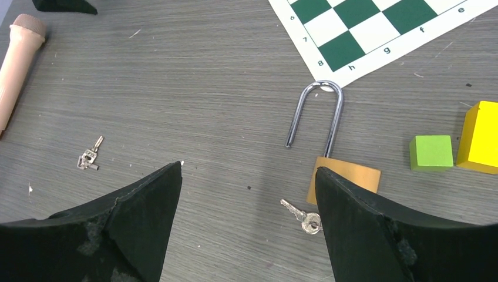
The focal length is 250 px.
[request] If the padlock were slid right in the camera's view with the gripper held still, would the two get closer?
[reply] no
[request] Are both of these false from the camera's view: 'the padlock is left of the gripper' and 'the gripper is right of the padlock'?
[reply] yes
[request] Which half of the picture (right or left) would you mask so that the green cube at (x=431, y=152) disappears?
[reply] right
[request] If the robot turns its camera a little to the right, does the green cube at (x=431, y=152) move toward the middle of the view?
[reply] yes
